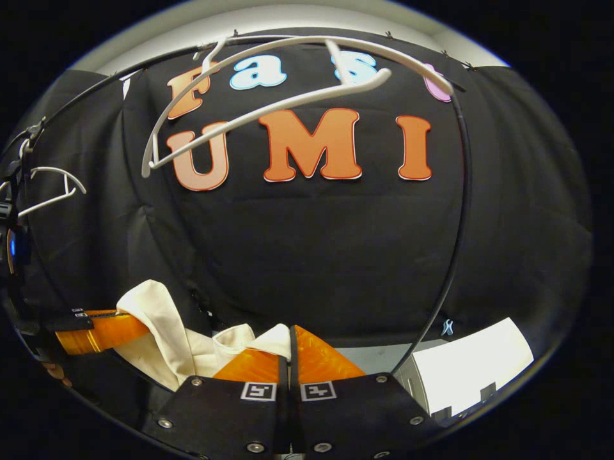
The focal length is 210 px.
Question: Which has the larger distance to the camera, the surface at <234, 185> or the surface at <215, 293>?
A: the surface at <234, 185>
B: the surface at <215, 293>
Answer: B

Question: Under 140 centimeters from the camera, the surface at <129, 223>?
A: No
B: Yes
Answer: B

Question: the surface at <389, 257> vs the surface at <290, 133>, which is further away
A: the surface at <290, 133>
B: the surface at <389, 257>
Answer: B

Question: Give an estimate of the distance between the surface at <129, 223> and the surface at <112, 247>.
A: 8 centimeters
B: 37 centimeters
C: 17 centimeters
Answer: C

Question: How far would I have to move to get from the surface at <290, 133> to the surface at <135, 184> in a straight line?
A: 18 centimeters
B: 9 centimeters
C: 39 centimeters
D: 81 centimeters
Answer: D

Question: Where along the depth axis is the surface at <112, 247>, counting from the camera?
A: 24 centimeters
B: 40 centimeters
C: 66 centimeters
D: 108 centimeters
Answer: C

